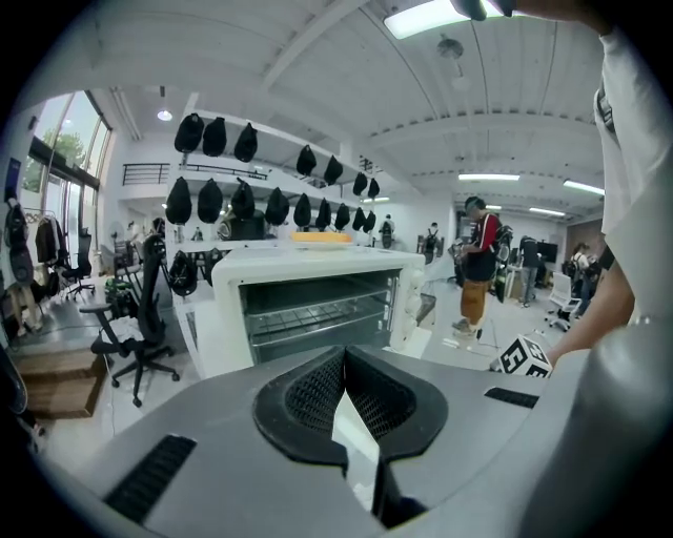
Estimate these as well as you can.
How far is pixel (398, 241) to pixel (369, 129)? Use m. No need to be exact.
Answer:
3.56 m
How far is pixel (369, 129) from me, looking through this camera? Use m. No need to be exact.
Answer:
2.13 m
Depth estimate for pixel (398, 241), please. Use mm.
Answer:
5066 mm
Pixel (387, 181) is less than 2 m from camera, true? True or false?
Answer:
false
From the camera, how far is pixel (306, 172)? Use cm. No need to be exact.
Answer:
119 cm
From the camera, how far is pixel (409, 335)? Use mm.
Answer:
405 mm
